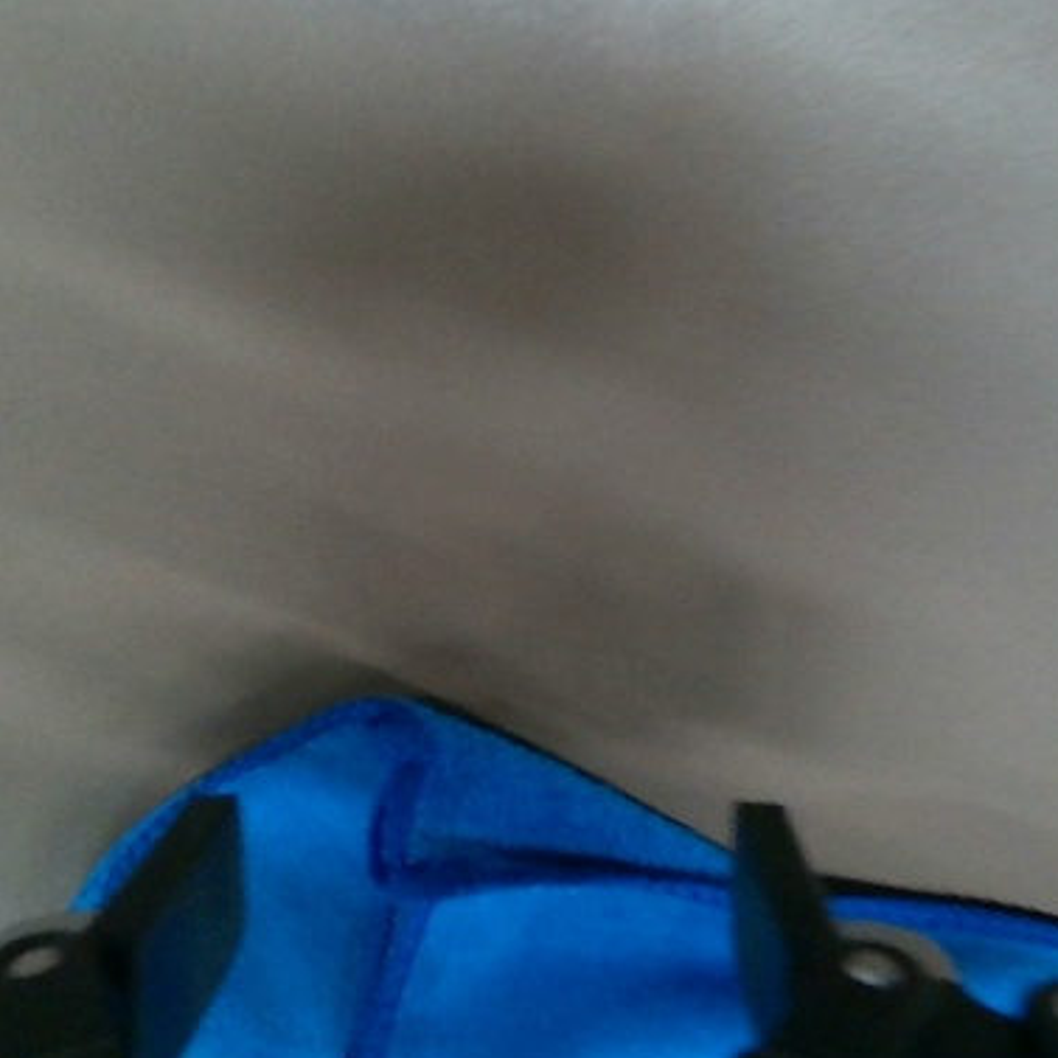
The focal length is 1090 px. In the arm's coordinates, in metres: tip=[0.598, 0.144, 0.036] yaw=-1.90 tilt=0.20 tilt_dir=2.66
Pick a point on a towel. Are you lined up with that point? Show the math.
Towel: at (506, 978)
Spot straight below the gripper: (508, 736)
Gap right in the picture ≈ -0.002 m
Gap up in the picture ≈ -0.051 m
Picture right, in the arm's axes = (cos(yaw), sin(yaw)) = (cos(-1.90), sin(-1.90)) = (-0.323, -0.946)
Picture up, in the arm's axes = (-sin(yaw), cos(yaw)) = (0.946, -0.323)
Move = gap right · picture right + gap up · picture up = -0.002 · (-0.323, -0.946) + (-0.051) · (0.946, -0.323) = (-0.048, 0.018) m
Target = tip + move = (0.598, 0.144) + (-0.048, 0.018) = (0.550, 0.162) m
Length of the move = √((-0.048)² + 0.018²) = 0.051 m
Lined up (within 0.02 m)? 0.051 ≥ 0.02, so no
